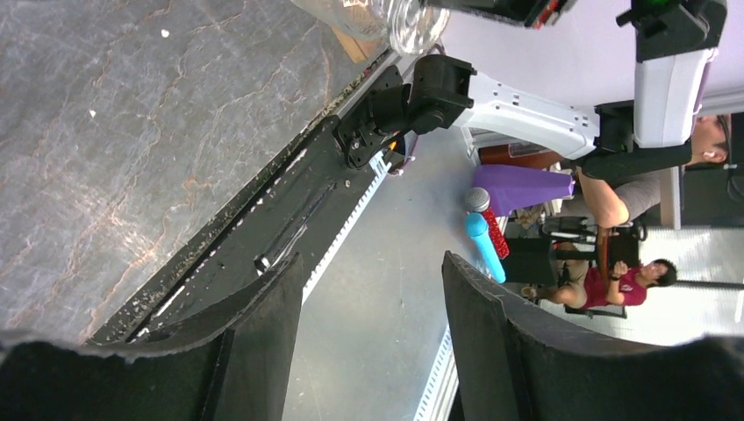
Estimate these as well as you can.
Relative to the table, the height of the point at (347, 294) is 0.000 m.
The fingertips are 0.251 m off the table.
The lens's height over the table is 0.342 m.
